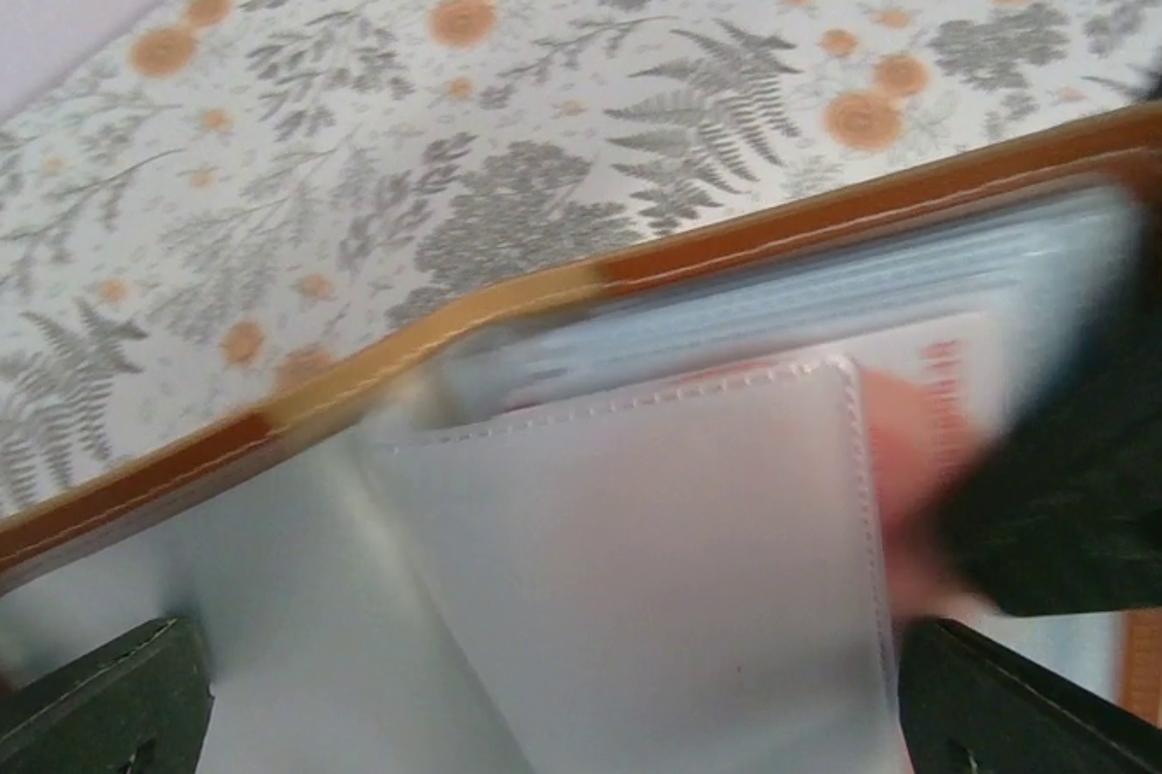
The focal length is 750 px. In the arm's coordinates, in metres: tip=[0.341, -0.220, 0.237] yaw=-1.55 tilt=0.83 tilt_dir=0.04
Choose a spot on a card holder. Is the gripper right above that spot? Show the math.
Card holder: pixel (641, 522)
Spot straight below the gripper: (554, 660)
Error right in the picture ≈ 0.010 m
Error up in the picture ≈ 0.014 m
Picture right, in the arm's axes = (cos(yaw), sin(yaw)) = (cos(-1.55), sin(-1.55)) = (0.021, -1.000)
Picture up, in the arm's axes = (-sin(yaw), cos(yaw)) = (1.000, 0.021)
Move = error right * picture right + error up * picture up = 0.010 * (0.021, -1.000) + 0.014 * (1.000, 0.021) = (0.014, -0.010) m
New position = tip + move = (0.341, -0.220) + (0.014, -0.010) = (0.355, -0.230) m
Distance to move = sqrt(0.014^2 + (-0.010)^2) = 0.017 m
Lined up (within 0.02 m)? 0.017 < 0.02, so yes
